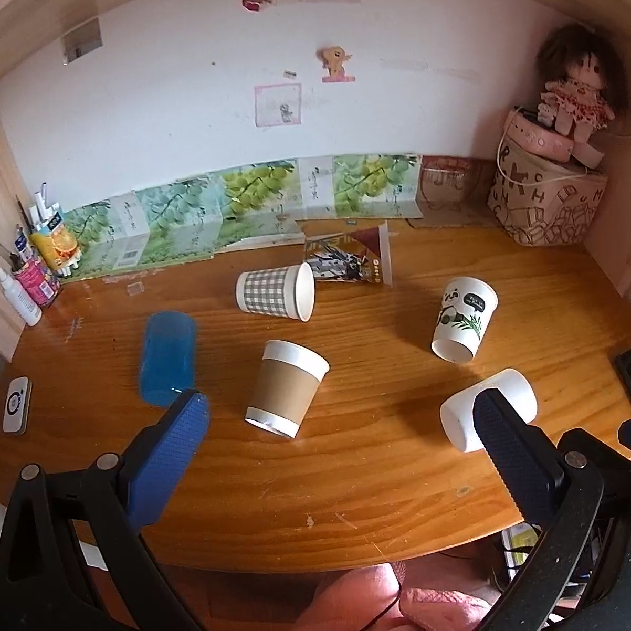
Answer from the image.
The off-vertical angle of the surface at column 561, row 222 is 4°.
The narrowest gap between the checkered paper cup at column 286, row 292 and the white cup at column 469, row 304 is 147 millimetres.
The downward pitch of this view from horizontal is 52°.
